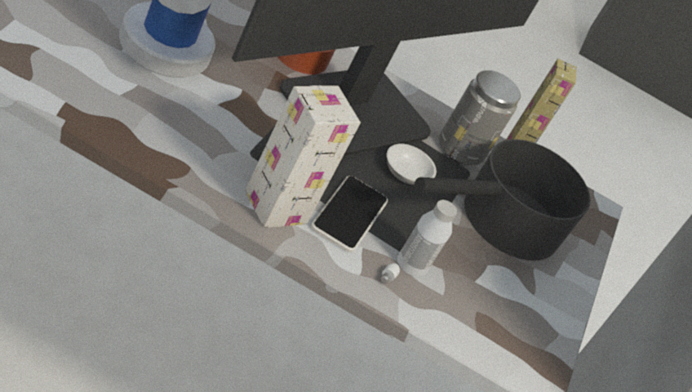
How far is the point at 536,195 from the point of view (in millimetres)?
1983

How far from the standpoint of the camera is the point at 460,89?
10.787 ft

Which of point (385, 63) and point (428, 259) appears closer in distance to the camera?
point (428, 259)

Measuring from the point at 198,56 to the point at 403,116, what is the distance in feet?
1.157

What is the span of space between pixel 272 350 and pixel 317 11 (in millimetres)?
875

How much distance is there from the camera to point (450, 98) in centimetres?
323.9

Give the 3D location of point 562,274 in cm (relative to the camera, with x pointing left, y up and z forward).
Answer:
(-33.0, -12.0, 188.4)

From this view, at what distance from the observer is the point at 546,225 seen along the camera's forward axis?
5.980 feet

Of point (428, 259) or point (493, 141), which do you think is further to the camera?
point (493, 141)

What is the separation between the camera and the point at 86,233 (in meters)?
2.407

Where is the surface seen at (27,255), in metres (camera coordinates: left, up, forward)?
(0.595, -0.111, 2.311)

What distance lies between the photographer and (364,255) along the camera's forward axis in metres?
1.742

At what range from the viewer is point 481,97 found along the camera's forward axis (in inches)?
75.09

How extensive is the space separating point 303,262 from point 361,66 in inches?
14.64

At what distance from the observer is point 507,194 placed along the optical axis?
1.815 meters

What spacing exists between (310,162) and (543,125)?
492mm

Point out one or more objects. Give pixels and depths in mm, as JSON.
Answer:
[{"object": "phone", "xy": [349, 214], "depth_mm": 1777}, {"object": "box", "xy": [301, 155], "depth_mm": 1615}]

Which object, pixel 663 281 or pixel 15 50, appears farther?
pixel 663 281
